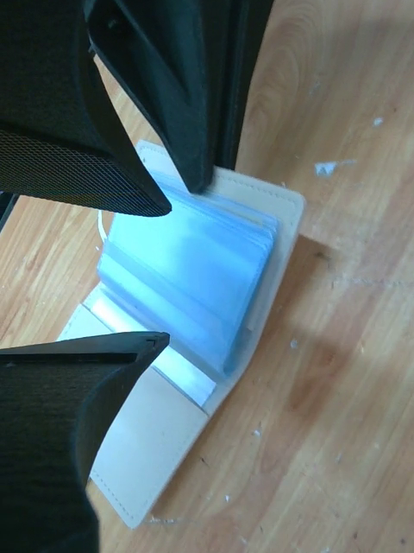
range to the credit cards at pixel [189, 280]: 16.3 cm.
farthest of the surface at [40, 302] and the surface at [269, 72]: The surface at [40, 302].
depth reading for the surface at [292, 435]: 14.4 cm.
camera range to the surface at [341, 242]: 15.6 cm.
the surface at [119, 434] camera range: 16.9 cm.
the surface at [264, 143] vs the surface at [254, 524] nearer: The surface at [254, 524].
